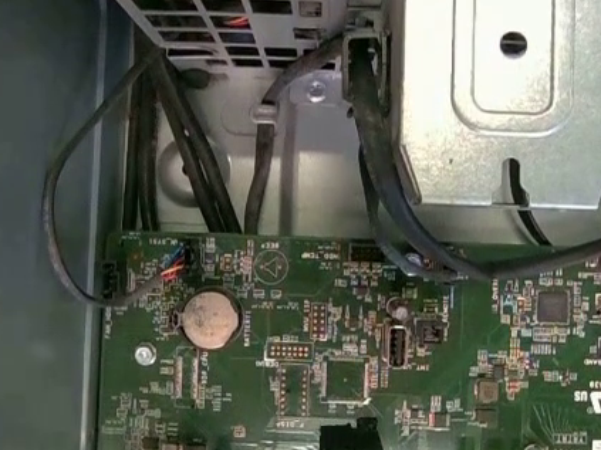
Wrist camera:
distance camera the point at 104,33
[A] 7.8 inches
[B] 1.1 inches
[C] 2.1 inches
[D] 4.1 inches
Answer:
[A] 7.8 inches
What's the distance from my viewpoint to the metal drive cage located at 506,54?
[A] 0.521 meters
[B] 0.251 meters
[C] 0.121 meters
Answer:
[C] 0.121 meters
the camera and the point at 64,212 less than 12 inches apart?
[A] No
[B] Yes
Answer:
[B] Yes
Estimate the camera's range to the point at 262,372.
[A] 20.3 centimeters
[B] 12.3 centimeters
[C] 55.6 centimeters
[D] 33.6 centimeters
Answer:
[A] 20.3 centimeters
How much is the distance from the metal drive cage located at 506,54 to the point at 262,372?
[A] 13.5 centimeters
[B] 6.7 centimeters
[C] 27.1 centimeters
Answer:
[A] 13.5 centimeters
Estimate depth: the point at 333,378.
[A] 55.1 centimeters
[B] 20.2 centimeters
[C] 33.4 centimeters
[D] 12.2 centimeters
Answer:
[B] 20.2 centimeters
